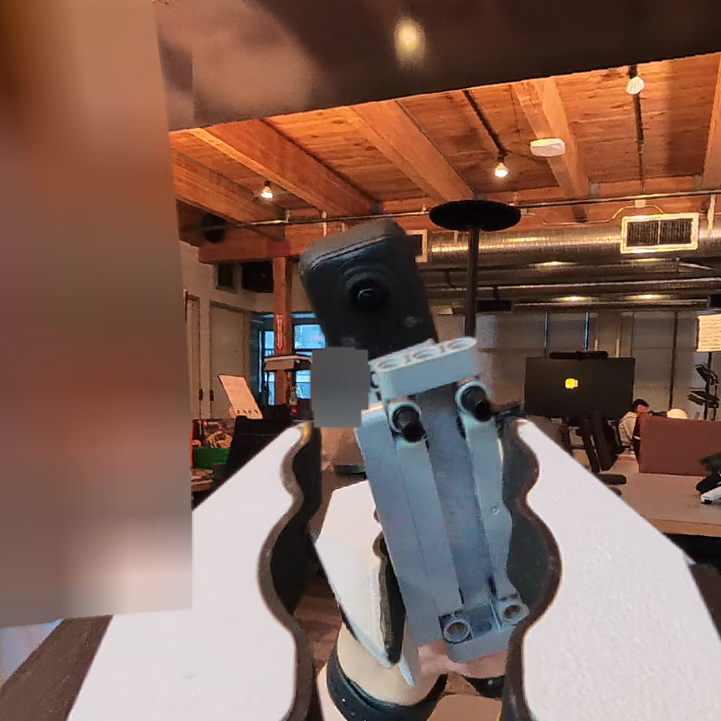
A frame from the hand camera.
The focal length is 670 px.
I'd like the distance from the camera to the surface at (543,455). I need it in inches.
The camera is 4.5 in from the surface at (543,455).
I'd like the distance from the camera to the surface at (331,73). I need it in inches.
The camera is 131.0 in from the surface at (331,73).
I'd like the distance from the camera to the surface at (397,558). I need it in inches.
The camera is 6.5 in from the surface at (397,558).
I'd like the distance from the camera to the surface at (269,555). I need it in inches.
The camera is 3.7 in from the surface at (269,555).
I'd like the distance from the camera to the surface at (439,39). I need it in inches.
The camera is 121.6 in from the surface at (439,39).
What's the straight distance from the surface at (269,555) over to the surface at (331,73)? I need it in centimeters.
346.3 cm or so.
